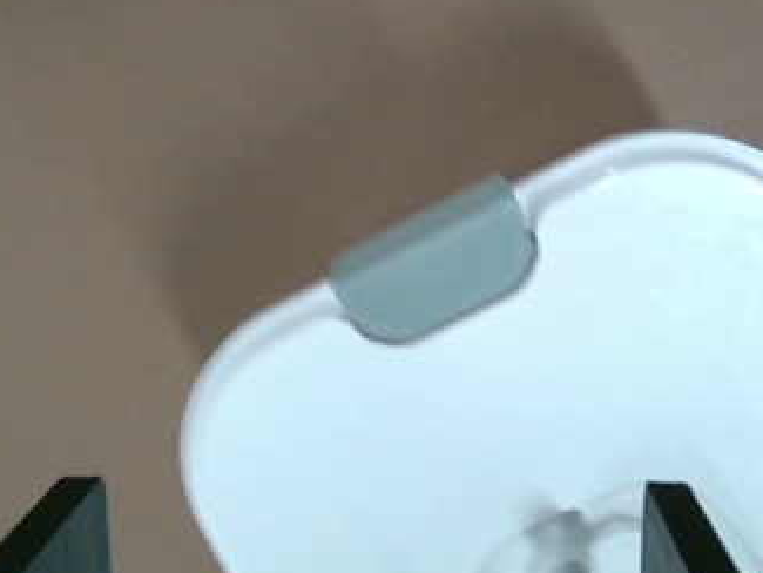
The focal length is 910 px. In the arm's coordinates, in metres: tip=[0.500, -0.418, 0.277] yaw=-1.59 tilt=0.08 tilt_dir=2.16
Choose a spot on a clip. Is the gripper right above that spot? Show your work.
Clip: at (426, 257)
Where the gripper would land: (426, 331)
Gap right in the image ≈ 0.001 m
Gap up in the image ≈ 0.025 m
Image right, in the arm's axes = (cos(yaw), sin(yaw)) = (cos(-1.59), sin(-1.59)) = (-0.019, -1.000)
Image up, in the arm's axes = (-sin(yaw), cos(yaw)) = (1.000, -0.019)
Move = gap right × image right + gap up × image up = 0.001 × (-0.019, -1.000) + 0.025 × (1.000, -0.019) = (0.025, -0.001) m
New position = tip + move = (0.500, -0.418) + (0.025, -0.001) = (0.525, -0.419) m
Length of the move = √(0.025² + (-0.001)²) = 0.025 m
Lined up (within 0.02 m)? 0.025 ≥ 0.02, so no
